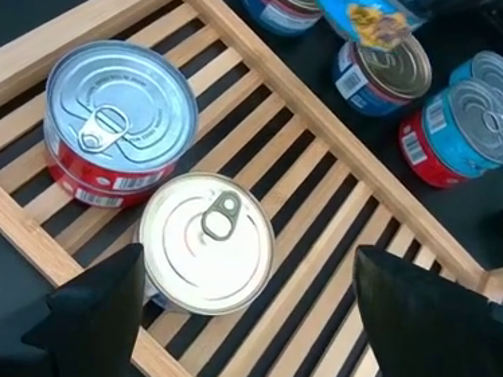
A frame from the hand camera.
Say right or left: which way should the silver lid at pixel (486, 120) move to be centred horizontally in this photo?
left
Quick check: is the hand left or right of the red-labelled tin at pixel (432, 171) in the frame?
left
